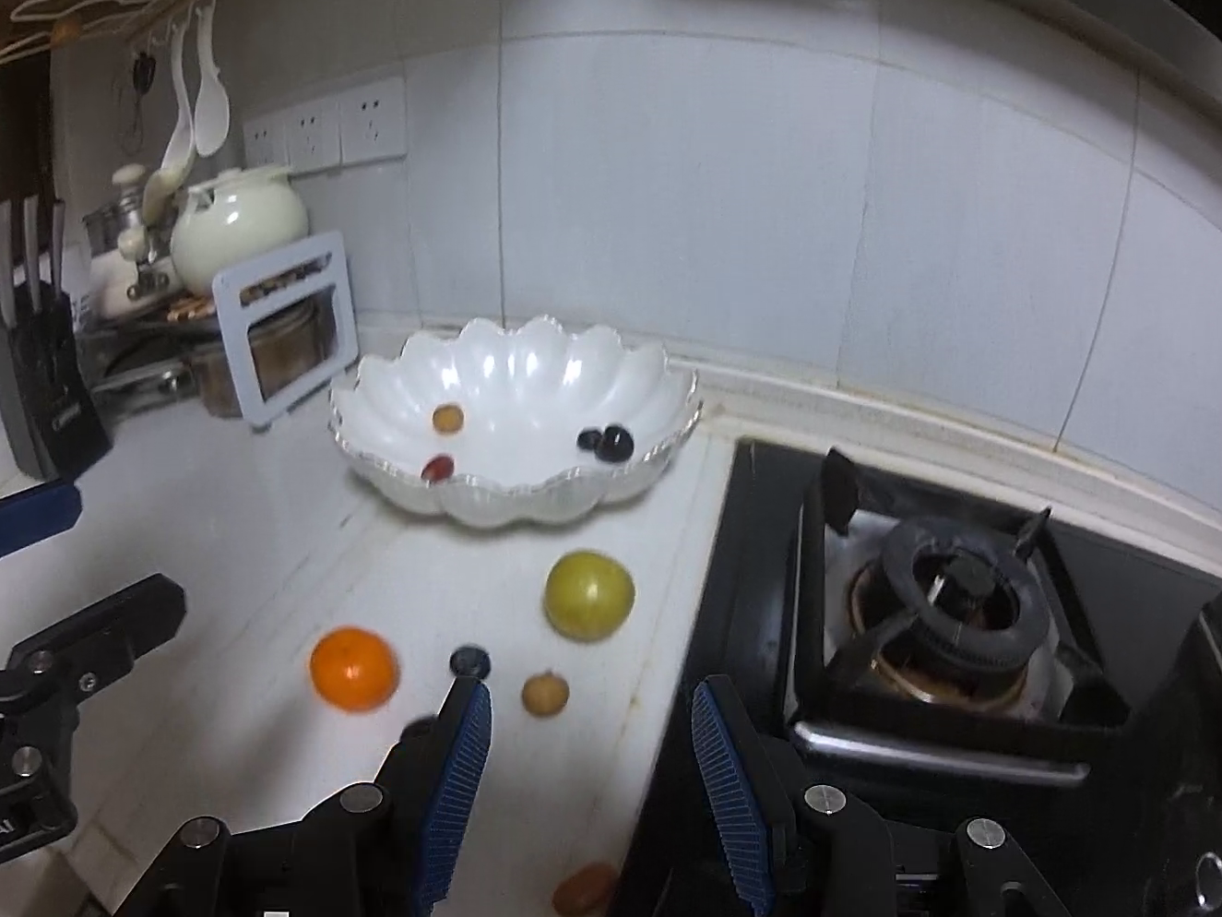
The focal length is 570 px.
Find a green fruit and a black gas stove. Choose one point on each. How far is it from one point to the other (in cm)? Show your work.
Green fruit: at (590, 591), depth ≈ 28.7 cm
Black gas stove: at (959, 658), depth ≈ 24.8 cm
Offset in the image plane ≈ 19.7 cm
Depth offset = 28.7 − 24.8 = 3.9 cm
Total distance = √(offset in the image plane² + depth offset²) = √(19.7² + 3.9²) = 20.1 cm
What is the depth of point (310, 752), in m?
0.25
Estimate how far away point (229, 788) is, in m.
0.22
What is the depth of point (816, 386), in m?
0.49
